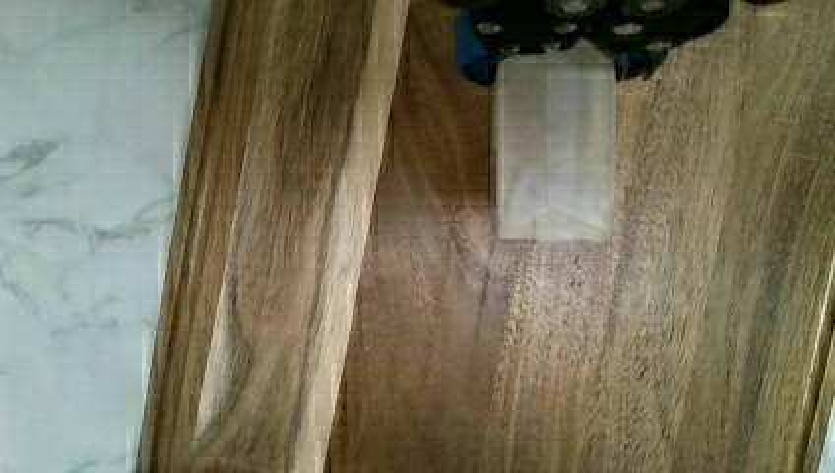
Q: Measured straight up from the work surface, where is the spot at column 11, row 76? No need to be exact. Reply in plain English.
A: Relative to the work surface, the height of the spot at column 11, row 76 is 0 mm.
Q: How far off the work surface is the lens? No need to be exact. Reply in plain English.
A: The camera is 297 mm above the work surface.
